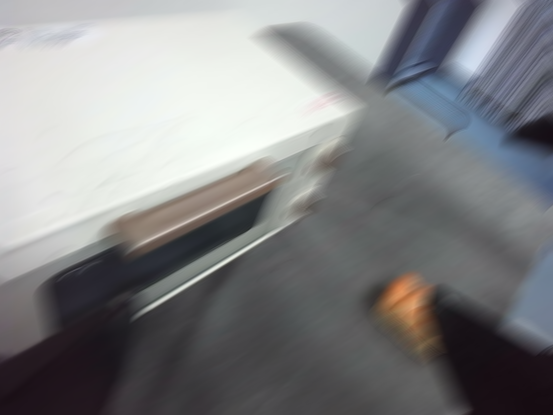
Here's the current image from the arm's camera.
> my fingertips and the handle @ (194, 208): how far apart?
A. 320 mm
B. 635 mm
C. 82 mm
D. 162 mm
D.
